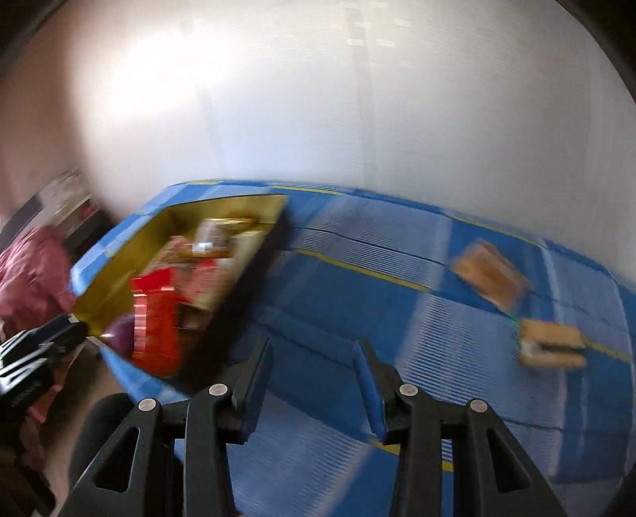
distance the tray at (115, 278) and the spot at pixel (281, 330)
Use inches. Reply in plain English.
About 12.4 in, straight-line.

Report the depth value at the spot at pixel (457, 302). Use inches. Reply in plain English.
Around 8.3 in.

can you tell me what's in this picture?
black gripper fingers reach over a blue checked cloth with a gold-lined box of wrapped snacks on the left and two brownish packets on the right, in front of a pale shiny wall.

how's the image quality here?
a bit soft, with glare at the upper left

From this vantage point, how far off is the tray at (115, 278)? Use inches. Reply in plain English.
I'd say 12.2 in.

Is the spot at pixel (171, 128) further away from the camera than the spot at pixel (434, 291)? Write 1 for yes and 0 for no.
1

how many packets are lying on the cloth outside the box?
there are two packets lying on the cloth.

